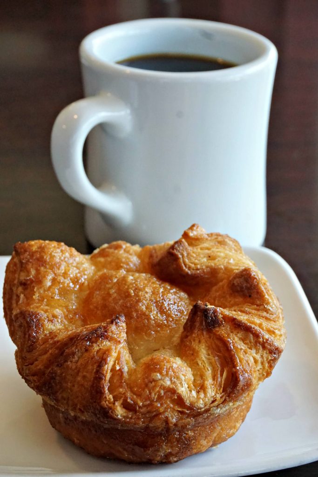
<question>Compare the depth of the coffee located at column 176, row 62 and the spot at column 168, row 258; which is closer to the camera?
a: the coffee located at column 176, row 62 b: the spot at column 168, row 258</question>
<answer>b</answer>
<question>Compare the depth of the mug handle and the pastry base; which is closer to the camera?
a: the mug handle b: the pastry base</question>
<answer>b</answer>
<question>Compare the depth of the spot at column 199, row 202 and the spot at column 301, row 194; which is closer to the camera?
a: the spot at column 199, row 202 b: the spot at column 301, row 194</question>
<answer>a</answer>
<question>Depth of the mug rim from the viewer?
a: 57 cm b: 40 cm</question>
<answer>b</answer>
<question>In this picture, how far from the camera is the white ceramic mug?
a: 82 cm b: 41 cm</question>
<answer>b</answer>
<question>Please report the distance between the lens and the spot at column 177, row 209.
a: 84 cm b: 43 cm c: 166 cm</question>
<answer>b</answer>
